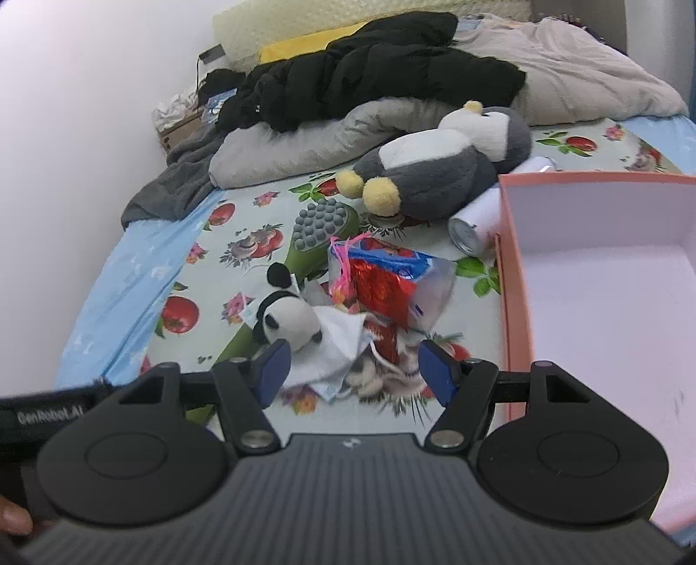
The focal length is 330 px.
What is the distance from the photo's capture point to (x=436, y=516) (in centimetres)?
4.0

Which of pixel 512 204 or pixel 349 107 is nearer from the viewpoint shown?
pixel 512 204

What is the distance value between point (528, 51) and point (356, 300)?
863 millimetres

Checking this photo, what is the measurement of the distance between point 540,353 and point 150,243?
0.822 metres

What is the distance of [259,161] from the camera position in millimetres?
678

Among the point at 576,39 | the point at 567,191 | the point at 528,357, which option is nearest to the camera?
the point at 528,357

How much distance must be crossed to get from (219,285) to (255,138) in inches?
16.50

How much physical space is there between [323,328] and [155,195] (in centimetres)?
75.4

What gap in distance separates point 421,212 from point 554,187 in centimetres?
17.0

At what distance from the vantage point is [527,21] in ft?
4.018

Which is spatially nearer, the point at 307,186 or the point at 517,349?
the point at 517,349

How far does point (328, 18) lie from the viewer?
1380 mm

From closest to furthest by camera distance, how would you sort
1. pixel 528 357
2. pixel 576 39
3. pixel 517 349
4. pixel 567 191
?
1. pixel 528 357
2. pixel 517 349
3. pixel 567 191
4. pixel 576 39

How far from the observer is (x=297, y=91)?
2.039ft

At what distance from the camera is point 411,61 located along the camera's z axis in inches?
19.87

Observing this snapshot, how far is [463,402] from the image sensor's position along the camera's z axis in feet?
0.250

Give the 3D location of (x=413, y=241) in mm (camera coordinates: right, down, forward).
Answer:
(85, -42, 447)

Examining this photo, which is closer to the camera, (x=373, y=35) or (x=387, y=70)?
(x=387, y=70)

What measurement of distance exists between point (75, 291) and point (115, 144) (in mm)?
784

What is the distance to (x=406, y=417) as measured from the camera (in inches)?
11.54

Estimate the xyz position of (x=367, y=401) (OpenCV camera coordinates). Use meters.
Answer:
(0.015, 0.135, 0.317)

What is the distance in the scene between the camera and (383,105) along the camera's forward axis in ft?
1.842

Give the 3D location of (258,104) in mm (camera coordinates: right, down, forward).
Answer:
(-237, -419, 711)
